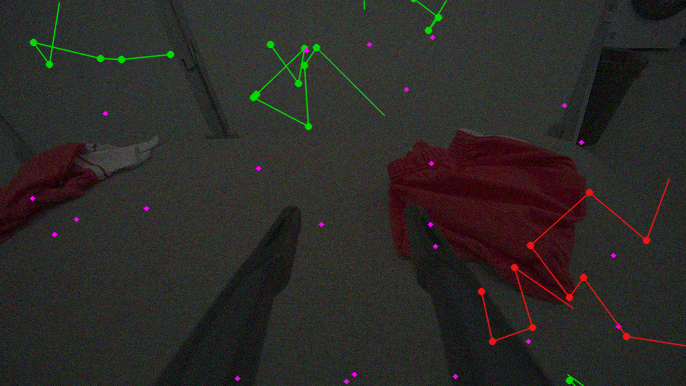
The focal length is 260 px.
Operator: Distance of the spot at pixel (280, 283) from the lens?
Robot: 8.1 cm
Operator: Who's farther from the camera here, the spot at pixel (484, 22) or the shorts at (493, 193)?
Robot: the spot at pixel (484, 22)
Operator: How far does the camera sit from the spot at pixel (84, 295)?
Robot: 23.0 cm
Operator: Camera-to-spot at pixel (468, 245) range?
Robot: 20.2 cm
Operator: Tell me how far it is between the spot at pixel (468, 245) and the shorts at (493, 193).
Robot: 4.7 cm
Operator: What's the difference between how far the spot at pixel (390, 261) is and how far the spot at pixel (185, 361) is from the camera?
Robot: 16.5 cm
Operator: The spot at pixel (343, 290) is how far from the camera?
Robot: 20.5 cm
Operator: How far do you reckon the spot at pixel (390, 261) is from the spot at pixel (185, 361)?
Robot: 18.1 cm
